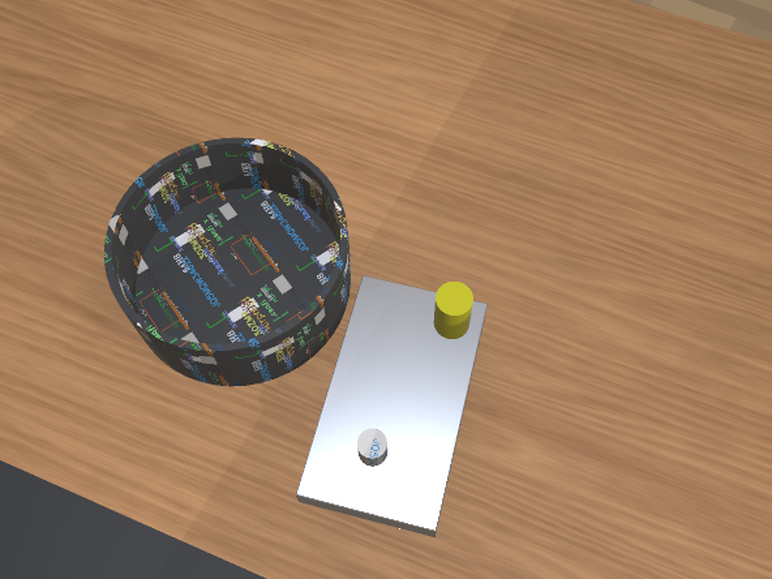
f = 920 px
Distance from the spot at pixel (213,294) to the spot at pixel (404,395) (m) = 0.114
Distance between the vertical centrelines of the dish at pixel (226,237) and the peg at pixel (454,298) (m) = 0.113
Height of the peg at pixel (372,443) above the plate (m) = 0.014
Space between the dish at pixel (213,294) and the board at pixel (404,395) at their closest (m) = 0.005
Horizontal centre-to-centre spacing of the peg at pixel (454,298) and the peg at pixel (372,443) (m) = 0.075
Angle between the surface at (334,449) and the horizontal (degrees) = 0
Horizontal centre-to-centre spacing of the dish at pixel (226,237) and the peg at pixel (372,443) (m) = 0.117
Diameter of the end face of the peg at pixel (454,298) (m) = 0.018
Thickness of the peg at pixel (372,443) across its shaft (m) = 0.014
